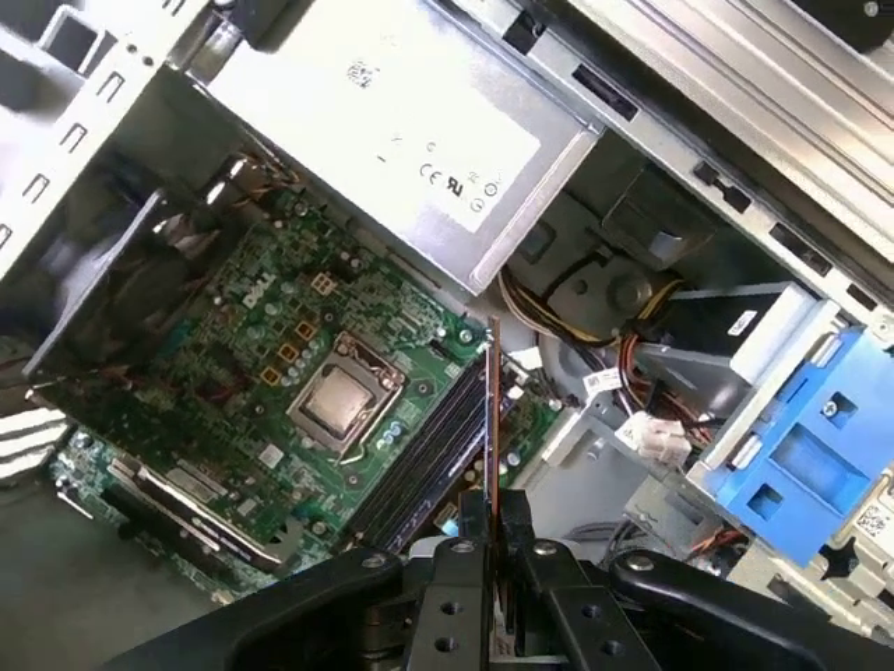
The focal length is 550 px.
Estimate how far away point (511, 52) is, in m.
0.200
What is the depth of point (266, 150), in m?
0.267
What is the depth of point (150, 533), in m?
0.357
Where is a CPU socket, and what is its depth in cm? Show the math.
Pixel: (349, 392)
Opposite edges: (316, 439), (376, 353)
Apparent span = sqrt((376 - 316)^2 + (439 - 353)^2) = 105 px
Real span ≈ 6.7 cm
Distance = focal length * real span / apparent span = 550 * 6.7 / 105 = 35.1 cm
